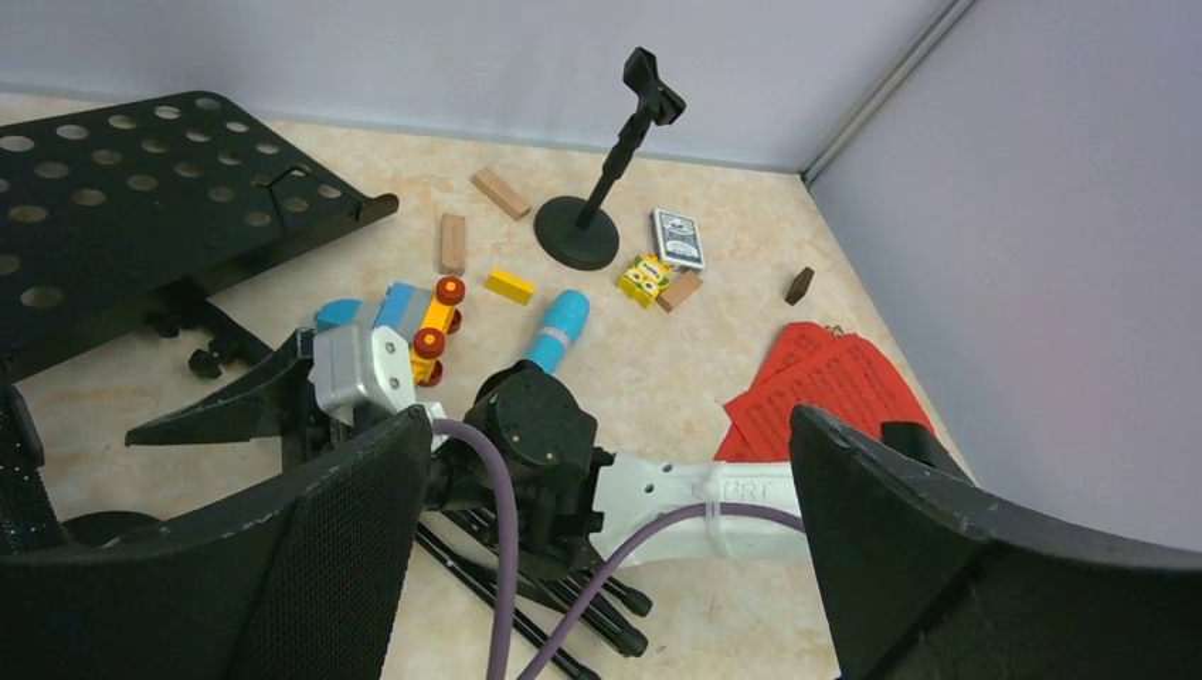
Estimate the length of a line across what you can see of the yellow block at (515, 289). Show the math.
True size ≈ 5.0 cm
Edge pixels: (489, 276), (531, 297)
Size in pixels = √((531 − 489)² + (297 − 276)²) = 47 px
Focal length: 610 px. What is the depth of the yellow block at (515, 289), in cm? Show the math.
Distance = focal length × true size / size in pixels = 610 × 5.0 / 47 = 64.9 cm
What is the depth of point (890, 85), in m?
0.959
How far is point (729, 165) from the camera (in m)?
1.025
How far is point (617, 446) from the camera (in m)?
0.629
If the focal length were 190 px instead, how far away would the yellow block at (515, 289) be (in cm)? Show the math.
Distance = focal length × true size / size in pixels = 190 × 5.0 / 47 = 20.2 cm
